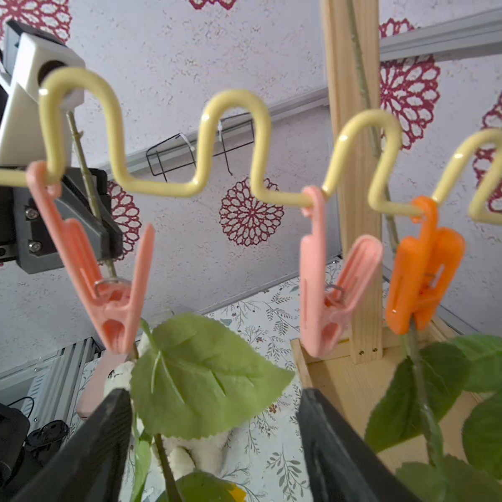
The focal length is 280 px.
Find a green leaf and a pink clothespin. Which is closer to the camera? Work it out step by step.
Green leaf: at (205, 384), depth ≈ 15.2 cm
Pink clothespin: at (327, 309), depth ≈ 12.3 cm
Comparison: 12.3 < 15.2
Closer to the camera: pink clothespin
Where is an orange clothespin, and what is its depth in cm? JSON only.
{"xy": [431, 255], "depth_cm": 12.2}
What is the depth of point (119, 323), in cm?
11.8
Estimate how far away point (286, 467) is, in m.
0.39
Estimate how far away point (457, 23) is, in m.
0.34
